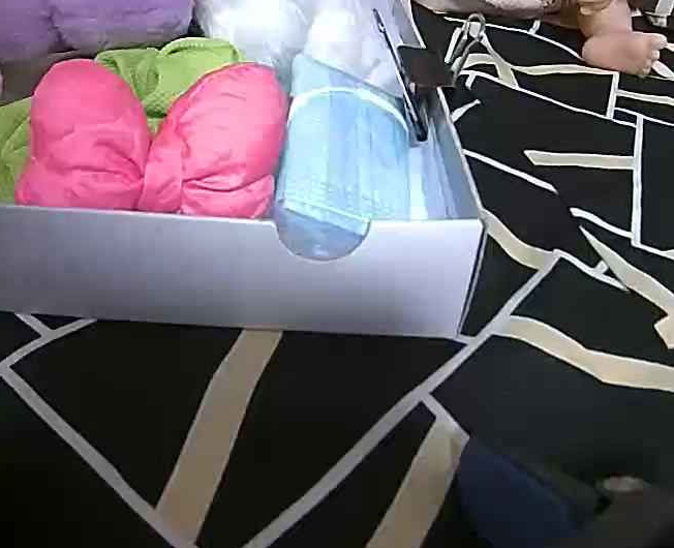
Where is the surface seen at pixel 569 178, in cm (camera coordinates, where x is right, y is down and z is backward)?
(8.4, -3.3, -26.7)

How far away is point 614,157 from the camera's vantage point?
28.6 centimetres

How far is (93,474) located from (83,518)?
12 millimetres

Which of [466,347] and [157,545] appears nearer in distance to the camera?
[157,545]

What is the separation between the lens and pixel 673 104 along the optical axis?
34.4 centimetres

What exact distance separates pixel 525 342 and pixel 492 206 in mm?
65

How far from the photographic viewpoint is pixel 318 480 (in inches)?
6.13

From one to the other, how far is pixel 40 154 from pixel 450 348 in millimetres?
109

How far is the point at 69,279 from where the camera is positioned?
178mm

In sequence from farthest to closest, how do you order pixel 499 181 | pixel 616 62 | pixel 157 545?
pixel 616 62
pixel 499 181
pixel 157 545

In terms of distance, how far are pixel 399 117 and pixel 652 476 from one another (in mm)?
142

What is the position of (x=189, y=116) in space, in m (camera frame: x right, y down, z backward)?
(-0.034, -0.038, -0.178)

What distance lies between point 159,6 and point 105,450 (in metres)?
0.144

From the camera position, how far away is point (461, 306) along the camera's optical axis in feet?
0.619

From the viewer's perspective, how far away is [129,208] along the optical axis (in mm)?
172

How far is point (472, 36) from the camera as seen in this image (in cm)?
38.0

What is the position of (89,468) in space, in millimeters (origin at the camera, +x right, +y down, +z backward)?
(-50, 41, -150)

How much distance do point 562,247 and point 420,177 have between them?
0.163ft

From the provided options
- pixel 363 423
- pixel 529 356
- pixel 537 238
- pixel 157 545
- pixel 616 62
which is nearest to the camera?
pixel 157 545

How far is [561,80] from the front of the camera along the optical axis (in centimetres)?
34.7

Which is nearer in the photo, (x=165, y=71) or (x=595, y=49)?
(x=165, y=71)

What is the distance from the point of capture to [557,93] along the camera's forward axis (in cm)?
33.5
